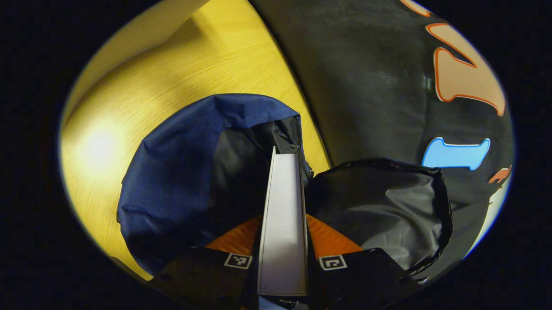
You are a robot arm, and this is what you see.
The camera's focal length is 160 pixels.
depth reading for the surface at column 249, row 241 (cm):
8.9
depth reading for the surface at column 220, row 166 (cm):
17.5
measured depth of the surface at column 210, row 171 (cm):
16.4
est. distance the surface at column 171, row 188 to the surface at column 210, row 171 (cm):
5.2
